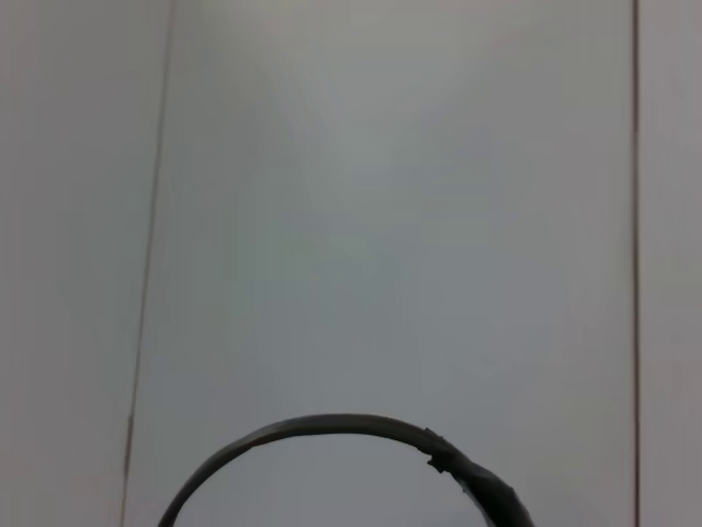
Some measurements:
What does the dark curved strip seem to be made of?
Rubber or plastic
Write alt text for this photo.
A dark, curved strip arches in front of a plain grey-white surface with thin seams.
How far off is the spot at pixel (677, 146) from the spot at pixel (384, 220)? (in inches) Number only.
7.5
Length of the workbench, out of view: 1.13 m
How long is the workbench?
1.13 m
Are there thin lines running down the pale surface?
Yes, near both sides
